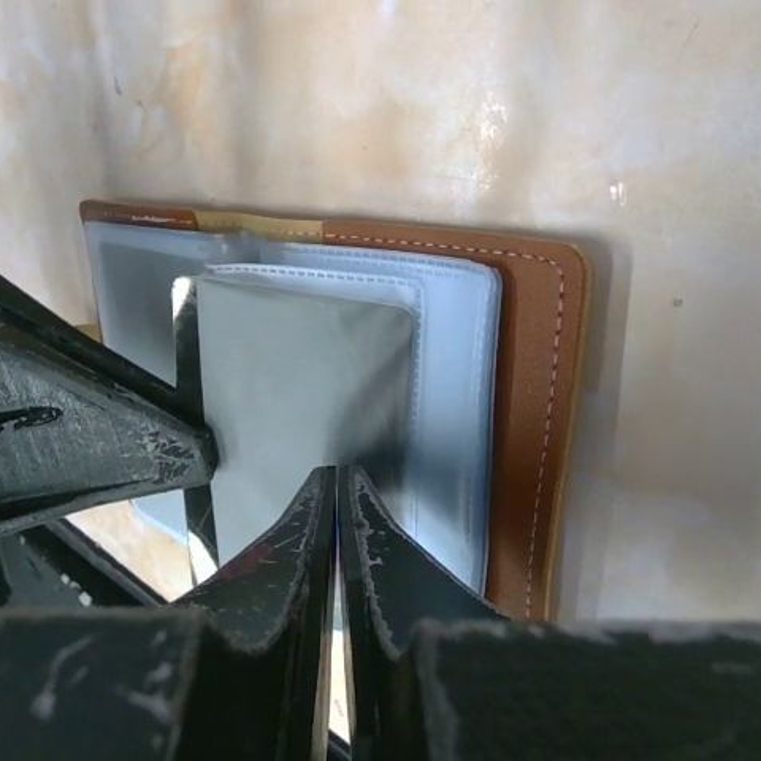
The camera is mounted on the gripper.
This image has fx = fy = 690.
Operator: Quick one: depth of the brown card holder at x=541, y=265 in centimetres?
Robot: The range from the camera to the brown card holder at x=541, y=265 is 11.5 centimeters.
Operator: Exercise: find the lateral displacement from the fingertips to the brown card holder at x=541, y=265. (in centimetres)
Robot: The off-center distance of the brown card holder at x=541, y=265 from the gripper centerline is 3.5 centimeters to the right.
